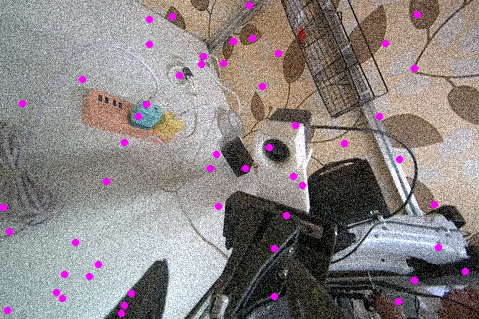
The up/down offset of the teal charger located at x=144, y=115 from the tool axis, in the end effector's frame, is 1.6 centimeters up.
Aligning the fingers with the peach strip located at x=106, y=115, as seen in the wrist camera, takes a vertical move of 1.9 centimeters up.
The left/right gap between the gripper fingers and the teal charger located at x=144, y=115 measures 14.2 centimeters to the left.
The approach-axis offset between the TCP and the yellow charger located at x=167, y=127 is 28.8 centimeters.
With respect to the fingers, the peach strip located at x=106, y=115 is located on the left.
